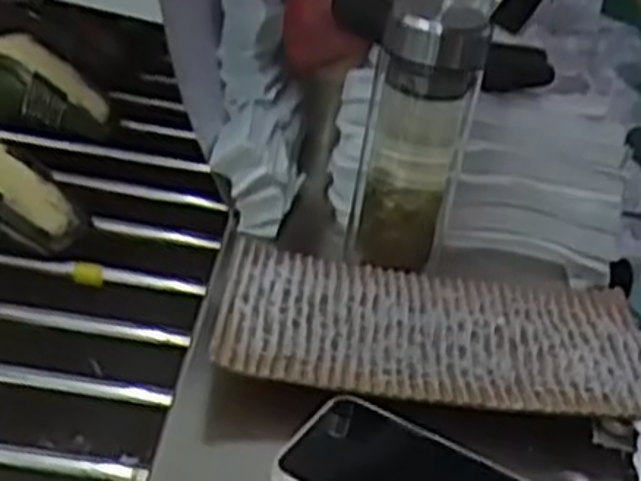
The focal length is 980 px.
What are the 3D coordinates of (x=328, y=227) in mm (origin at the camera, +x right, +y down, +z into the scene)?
(6, -10, 731)

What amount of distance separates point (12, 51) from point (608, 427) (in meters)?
0.561

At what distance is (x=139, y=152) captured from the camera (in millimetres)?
834

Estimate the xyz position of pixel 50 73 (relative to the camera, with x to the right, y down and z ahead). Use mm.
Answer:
(-221, -137, 831)

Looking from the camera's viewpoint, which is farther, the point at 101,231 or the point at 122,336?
the point at 101,231

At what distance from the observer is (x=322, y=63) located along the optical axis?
73.4cm

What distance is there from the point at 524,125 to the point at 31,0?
441 mm

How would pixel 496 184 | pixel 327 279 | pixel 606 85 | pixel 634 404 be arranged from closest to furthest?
pixel 634 404 < pixel 327 279 < pixel 496 184 < pixel 606 85

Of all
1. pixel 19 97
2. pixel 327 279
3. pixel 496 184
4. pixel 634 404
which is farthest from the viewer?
pixel 19 97

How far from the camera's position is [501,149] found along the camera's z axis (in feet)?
2.257

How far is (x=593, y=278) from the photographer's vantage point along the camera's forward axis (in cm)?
70.1

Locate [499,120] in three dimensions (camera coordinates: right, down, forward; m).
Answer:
(0.126, -0.084, 0.686)

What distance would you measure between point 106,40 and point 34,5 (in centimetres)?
6.5

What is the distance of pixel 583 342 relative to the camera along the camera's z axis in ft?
1.859

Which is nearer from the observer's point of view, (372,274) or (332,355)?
(332,355)

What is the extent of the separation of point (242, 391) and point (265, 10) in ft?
0.988

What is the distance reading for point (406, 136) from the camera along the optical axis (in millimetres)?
662

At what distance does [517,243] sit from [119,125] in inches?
14.57

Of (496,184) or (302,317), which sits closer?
(302,317)

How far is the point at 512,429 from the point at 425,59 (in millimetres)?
214

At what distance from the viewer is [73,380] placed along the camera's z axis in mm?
584

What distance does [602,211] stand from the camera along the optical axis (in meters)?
0.692

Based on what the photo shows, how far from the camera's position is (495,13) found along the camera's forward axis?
0.862 meters
